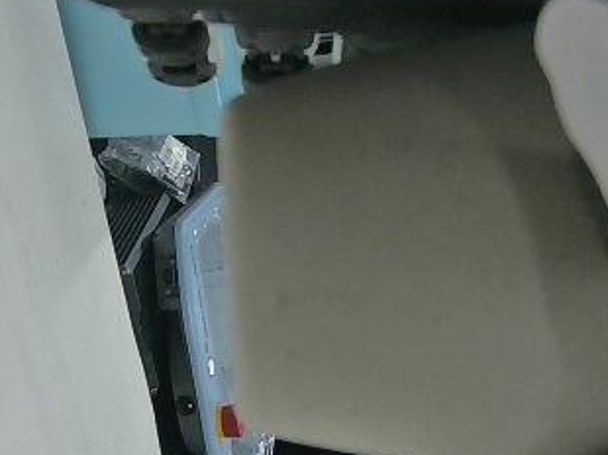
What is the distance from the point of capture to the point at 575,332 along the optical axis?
4.16 inches

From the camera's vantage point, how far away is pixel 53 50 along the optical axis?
0.52 meters

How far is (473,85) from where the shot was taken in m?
0.11

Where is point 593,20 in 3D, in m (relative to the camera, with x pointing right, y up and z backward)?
(0.025, 0.018, -0.081)

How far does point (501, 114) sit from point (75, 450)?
17.45 inches

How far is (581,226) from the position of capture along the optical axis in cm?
10.6

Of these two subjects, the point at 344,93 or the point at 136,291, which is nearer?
the point at 344,93

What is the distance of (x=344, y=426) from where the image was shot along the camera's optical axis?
120 mm

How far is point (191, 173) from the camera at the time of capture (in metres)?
0.87

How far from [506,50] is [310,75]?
0.088 feet

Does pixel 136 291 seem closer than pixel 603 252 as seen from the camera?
No

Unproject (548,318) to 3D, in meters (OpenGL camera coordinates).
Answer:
(0.028, -0.011, -0.106)

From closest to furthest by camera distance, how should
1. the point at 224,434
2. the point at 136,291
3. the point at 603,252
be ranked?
the point at 603,252
the point at 136,291
the point at 224,434

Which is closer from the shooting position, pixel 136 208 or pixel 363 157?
pixel 363 157

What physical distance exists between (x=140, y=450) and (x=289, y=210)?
0.53 meters

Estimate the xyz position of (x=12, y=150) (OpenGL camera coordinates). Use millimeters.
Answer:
(-148, 39, -459)

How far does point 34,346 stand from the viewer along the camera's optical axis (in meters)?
0.46

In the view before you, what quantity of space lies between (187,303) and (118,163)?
167 mm

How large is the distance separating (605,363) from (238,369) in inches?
1.89

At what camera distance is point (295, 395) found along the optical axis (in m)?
0.12

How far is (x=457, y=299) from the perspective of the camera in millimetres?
109

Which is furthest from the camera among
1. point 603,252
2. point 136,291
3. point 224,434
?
point 224,434
